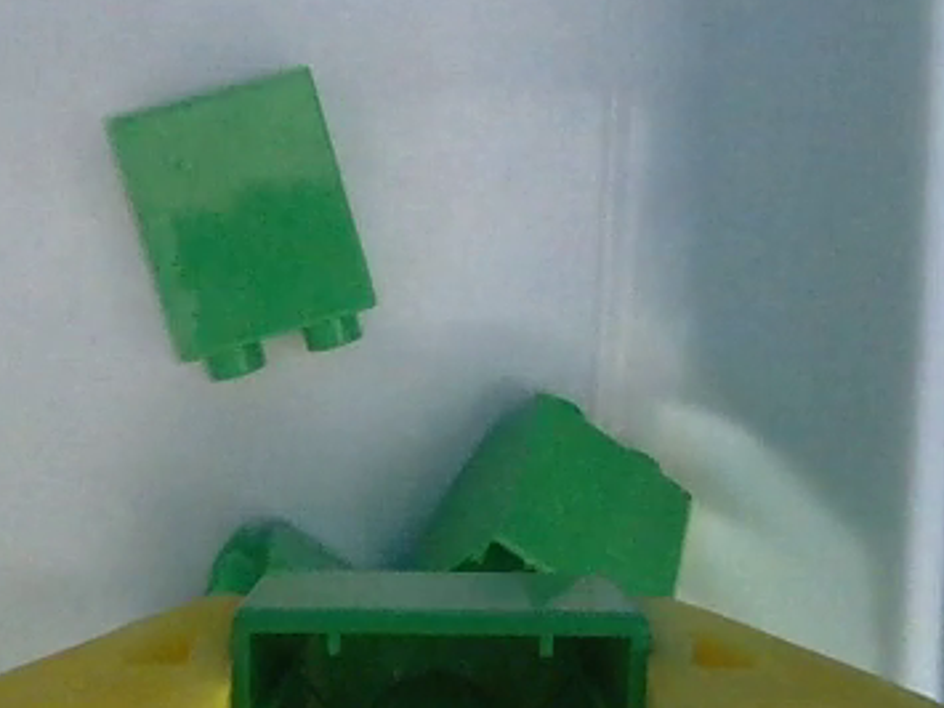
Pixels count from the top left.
the green brick at (232, 182) width (real) - 3.1 cm.
camera depth of the green brick at (232, 182) - 15.6 cm.
